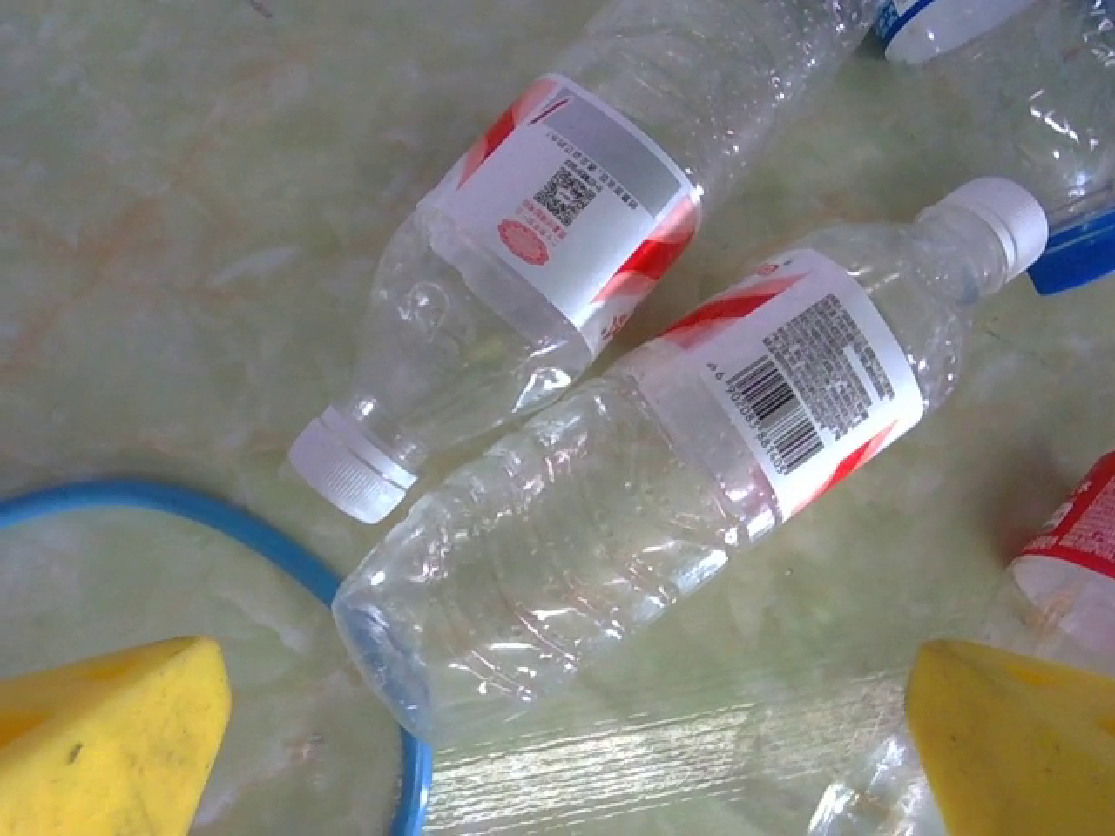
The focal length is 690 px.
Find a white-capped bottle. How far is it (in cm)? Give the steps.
Position in the image: (605, 509)
Edges: (638, 348), (765, 534)
Size in pixels = √((765 − 638)² + (534 − 348)²) = 225 px
True size ≈ 5.8 cm
Depth = focal length × true size / size in pixels = 690 × 5.8 / 225 = 17.8 cm
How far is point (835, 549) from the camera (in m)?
0.231
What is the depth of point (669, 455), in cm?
16.6
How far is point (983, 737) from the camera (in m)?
0.079
